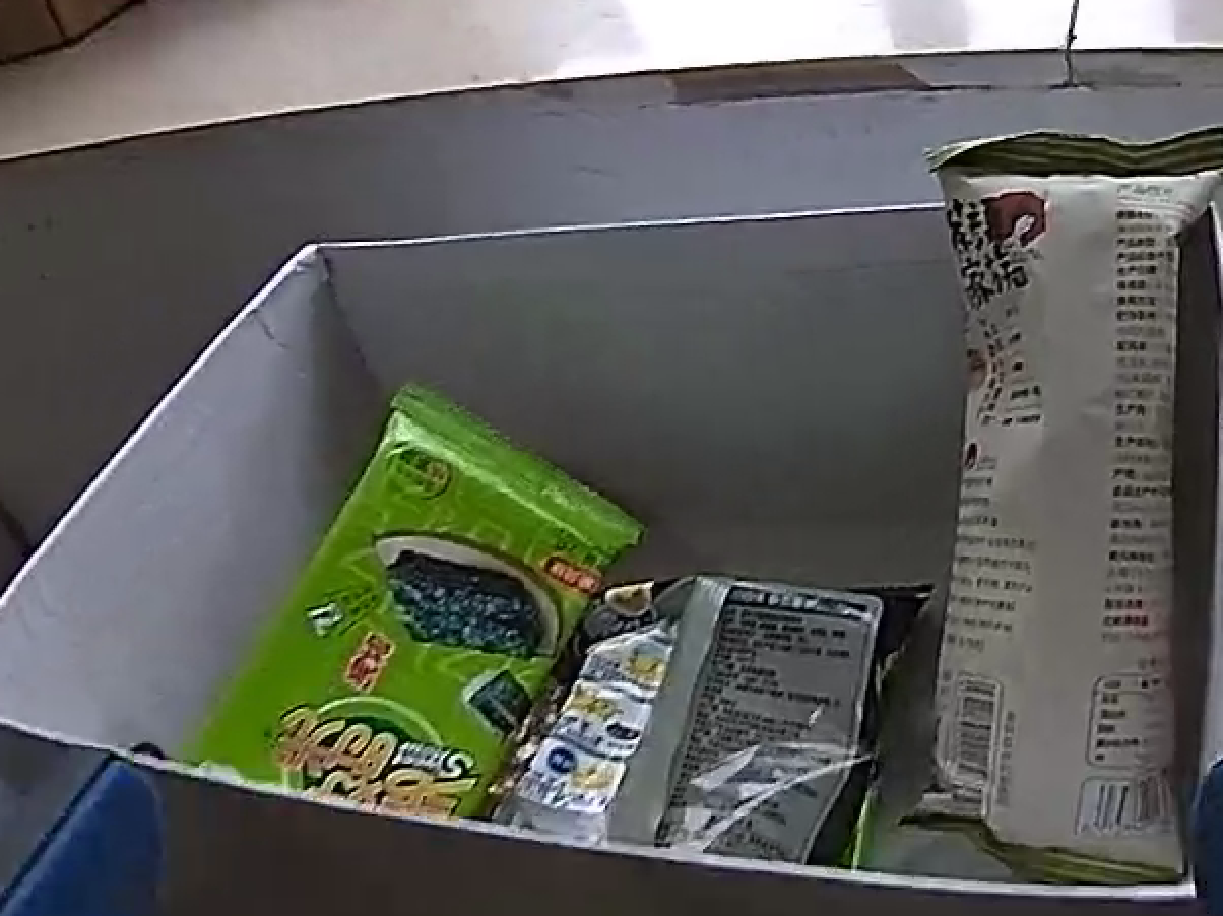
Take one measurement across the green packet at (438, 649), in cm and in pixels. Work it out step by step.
True size ≈ 6.9 cm
Edge pixels: (305, 571), (531, 703)
Size in the image = √((531 - 305)² + (703 - 571)²) = 262 px
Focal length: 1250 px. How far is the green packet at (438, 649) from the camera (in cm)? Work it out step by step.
Distance = focal length · true size / size in the image = 1250 · 6.9 / 262 = 32.9 cm
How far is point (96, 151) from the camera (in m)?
0.565
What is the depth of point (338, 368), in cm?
42.5
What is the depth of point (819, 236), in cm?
34.6
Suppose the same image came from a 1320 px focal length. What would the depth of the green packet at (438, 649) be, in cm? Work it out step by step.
Distance = focal length · true size / size in the image = 1320 · 6.9 / 262 = 34.8 cm
